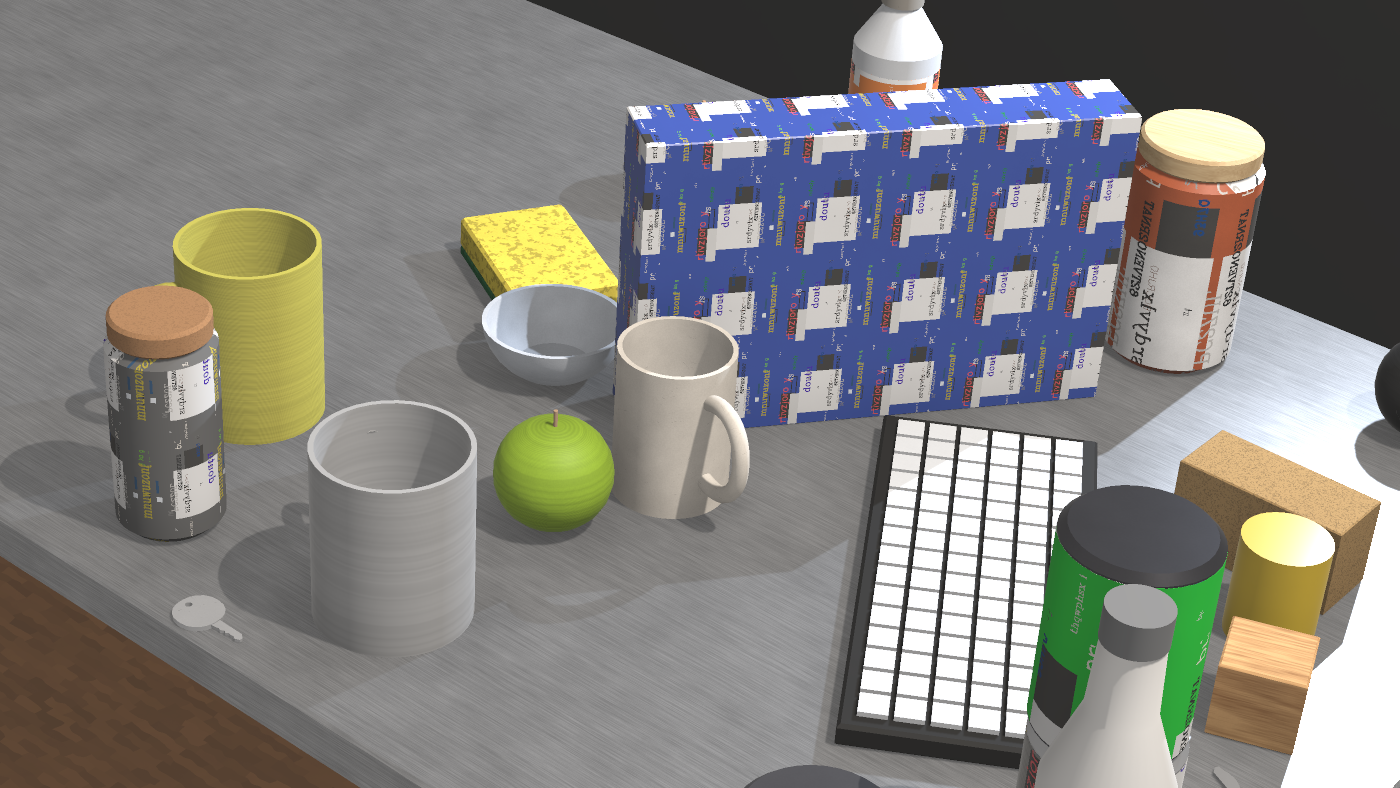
The image puts the point at (421, 229) at a depth of 1.75 meters.
In camera coordinates, the key near (203, 615) has a depth of 1.37 meters.
Looking at the point at (610, 235) and the jar near (165, 413), what sits nearer the lens is the jar near (165, 413).
Measured point to point, the jar near (165, 413) and the mug near (392, 540) are 0.16 meters apart.
The mug near (392, 540) appears at a camera distance of 1.31 meters.
The cylinder near (1280, 572) lies at roughly 1.37 meters from the camera.
